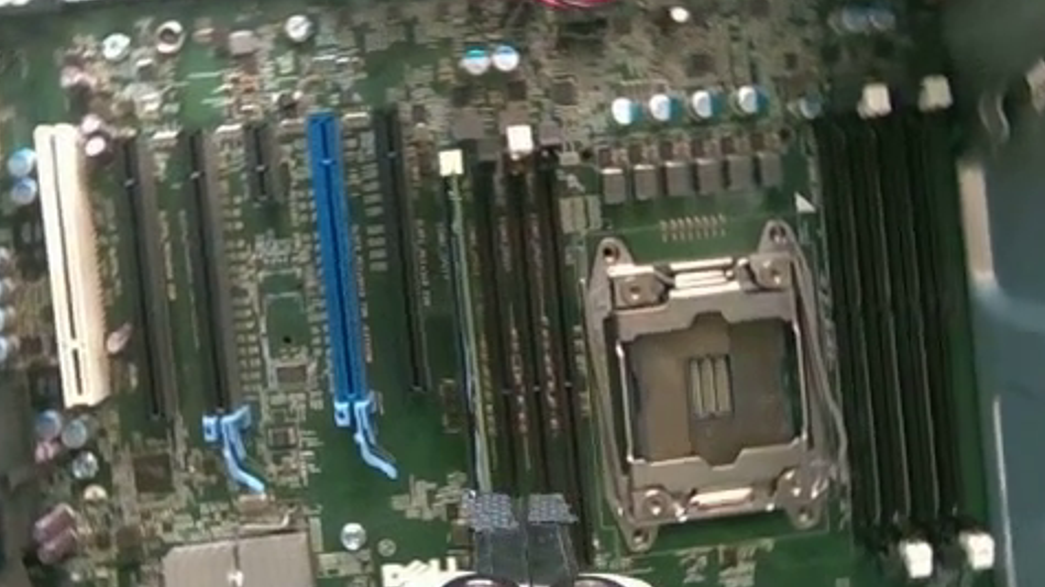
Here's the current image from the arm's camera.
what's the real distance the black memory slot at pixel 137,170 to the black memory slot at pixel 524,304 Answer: It comes to 12.9cm.
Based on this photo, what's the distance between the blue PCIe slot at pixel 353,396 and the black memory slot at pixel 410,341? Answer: That's roughly 2.5cm.
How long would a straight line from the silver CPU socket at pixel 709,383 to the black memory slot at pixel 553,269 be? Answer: Approximately 6.4cm.
